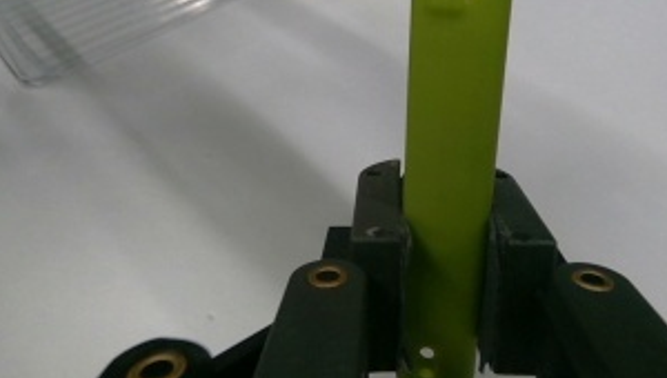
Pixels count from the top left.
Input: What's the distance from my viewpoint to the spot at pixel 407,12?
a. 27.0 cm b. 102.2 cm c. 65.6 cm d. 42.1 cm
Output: a
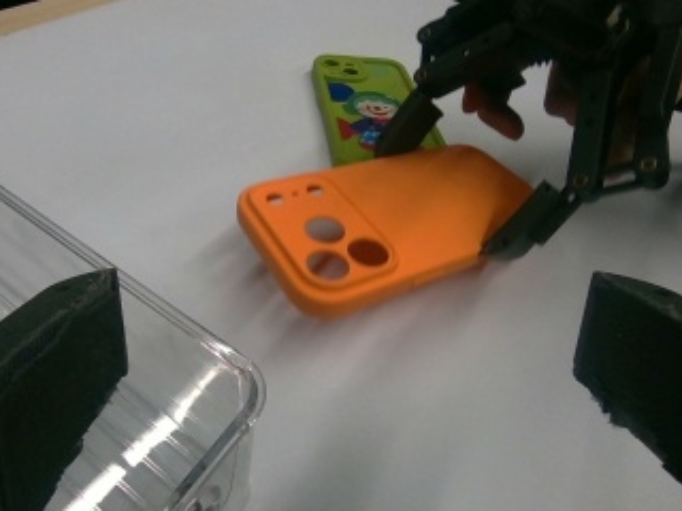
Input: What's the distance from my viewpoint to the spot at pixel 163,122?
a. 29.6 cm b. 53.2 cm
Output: a
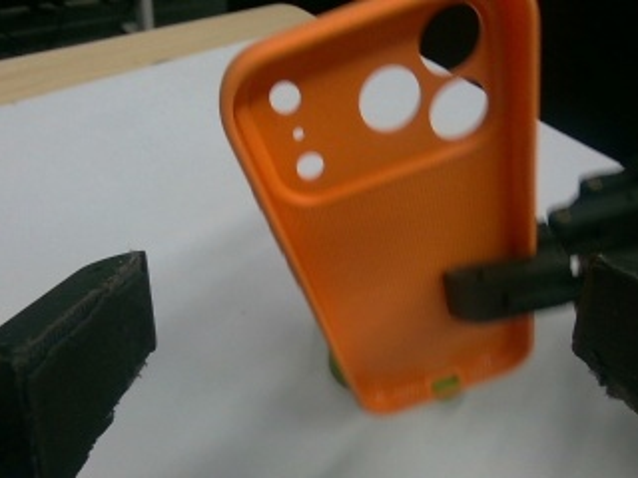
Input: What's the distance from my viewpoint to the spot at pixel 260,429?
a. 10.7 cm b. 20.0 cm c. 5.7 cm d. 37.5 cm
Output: b
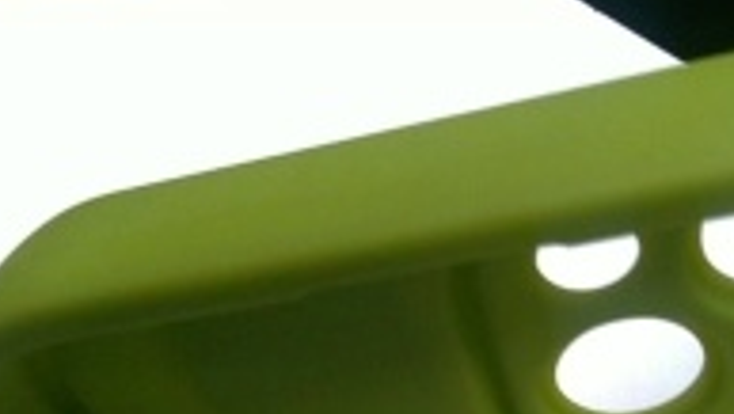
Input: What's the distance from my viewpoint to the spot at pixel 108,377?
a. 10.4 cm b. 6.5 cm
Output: b
